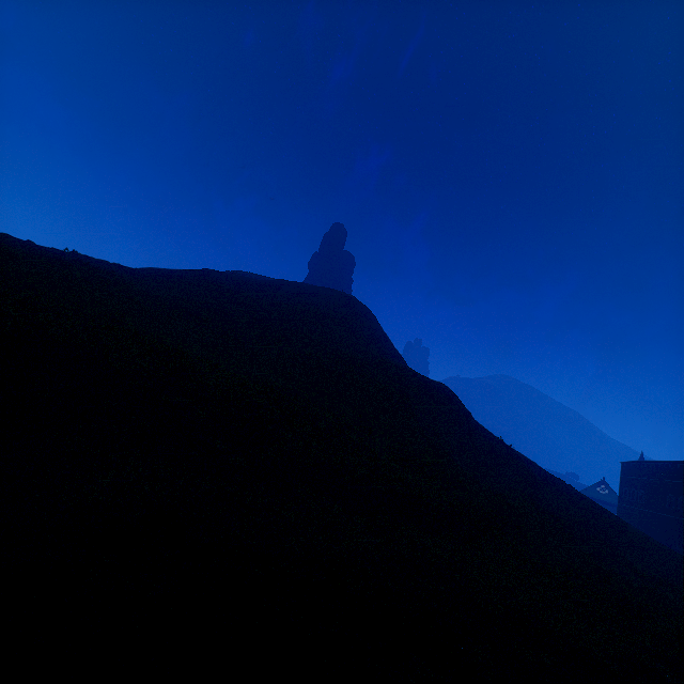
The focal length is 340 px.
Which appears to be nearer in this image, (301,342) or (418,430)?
(418,430)

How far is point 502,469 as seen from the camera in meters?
28.7

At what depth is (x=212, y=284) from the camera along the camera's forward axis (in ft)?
118

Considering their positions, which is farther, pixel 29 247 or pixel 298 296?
pixel 298 296

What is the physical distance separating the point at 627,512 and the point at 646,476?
20.9 ft

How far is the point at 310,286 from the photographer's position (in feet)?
171

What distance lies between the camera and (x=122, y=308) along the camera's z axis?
764 inches

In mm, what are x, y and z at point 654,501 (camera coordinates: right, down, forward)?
(39362, 20118, 43062)

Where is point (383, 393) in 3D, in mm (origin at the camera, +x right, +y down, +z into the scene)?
(2989, 3765, 24844)

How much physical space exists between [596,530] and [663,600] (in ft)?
31.5

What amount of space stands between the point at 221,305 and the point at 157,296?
20.2ft

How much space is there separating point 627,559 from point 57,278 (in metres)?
38.6

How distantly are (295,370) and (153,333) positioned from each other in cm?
969

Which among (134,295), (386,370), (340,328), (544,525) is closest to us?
(544,525)

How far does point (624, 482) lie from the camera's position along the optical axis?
165 ft

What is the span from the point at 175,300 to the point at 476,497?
25008 millimetres

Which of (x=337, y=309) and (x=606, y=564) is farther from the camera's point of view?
(x=337, y=309)

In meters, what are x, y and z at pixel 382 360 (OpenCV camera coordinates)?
(4.01, 1.87, 34.19)

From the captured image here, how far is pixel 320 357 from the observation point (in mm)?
28234

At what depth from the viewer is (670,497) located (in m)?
40.7

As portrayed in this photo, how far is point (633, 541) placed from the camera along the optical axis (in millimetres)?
26500

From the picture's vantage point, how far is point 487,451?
99.4 feet

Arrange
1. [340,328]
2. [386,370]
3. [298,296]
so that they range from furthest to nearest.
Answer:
[298,296] → [340,328] → [386,370]
